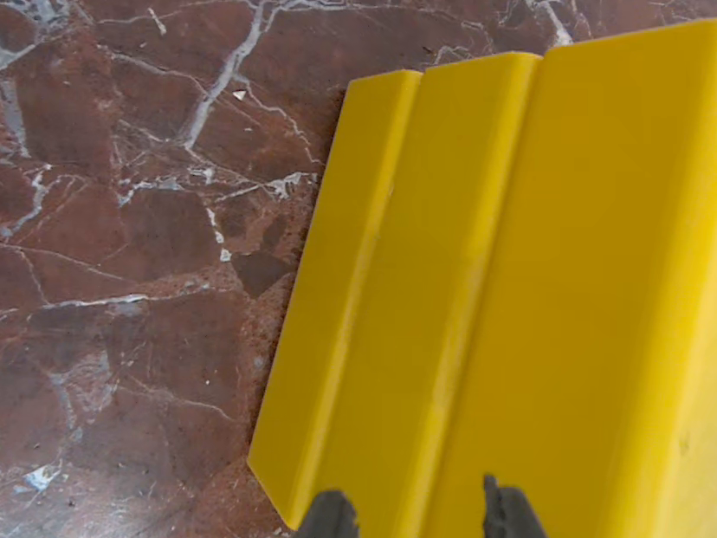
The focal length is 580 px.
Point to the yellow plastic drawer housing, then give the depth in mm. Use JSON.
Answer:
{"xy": [670, 259], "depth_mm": 138}

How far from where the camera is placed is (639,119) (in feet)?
0.497

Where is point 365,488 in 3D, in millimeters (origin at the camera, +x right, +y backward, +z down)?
(4, -230, 75)

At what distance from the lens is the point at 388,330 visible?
9.34 inches

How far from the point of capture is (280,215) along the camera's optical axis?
324mm

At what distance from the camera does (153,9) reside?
0.276 metres

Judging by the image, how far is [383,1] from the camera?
0.329 metres

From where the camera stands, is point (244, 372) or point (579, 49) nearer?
point (579, 49)

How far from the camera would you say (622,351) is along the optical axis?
0.145 metres

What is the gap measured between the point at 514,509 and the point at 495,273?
0.109m

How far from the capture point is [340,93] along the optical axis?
328mm

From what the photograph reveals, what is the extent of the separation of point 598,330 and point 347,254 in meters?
0.142

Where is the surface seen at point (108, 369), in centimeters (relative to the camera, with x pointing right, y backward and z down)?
(-11.6, -29.8, 4.2)

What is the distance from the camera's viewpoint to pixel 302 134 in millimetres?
322

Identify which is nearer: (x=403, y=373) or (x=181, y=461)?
(x=403, y=373)

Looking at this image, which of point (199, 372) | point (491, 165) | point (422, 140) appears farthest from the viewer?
point (199, 372)

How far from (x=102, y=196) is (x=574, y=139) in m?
0.215

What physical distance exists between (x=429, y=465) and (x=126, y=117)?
0.656 ft
